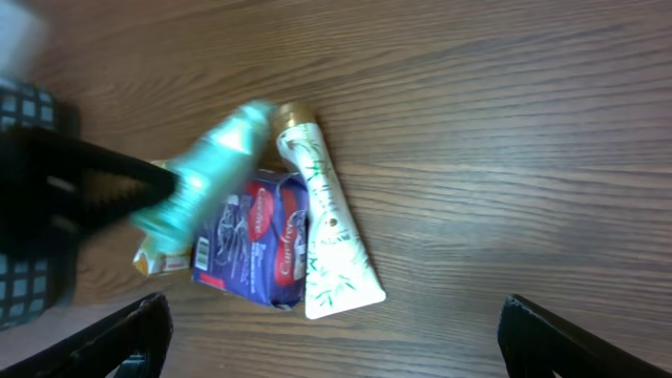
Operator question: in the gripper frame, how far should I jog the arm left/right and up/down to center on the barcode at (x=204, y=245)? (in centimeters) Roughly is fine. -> left: 13 centimeters; down: 13 centimeters
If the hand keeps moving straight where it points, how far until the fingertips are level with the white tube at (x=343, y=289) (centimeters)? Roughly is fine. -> 18 centimeters
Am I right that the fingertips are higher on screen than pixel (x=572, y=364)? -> yes
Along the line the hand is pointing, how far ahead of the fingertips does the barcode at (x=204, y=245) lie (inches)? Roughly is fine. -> 9 inches
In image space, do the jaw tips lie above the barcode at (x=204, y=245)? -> no
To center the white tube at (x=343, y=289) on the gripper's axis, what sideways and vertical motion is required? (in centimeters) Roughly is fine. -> right: 1 centimeter, down: 15 centimeters
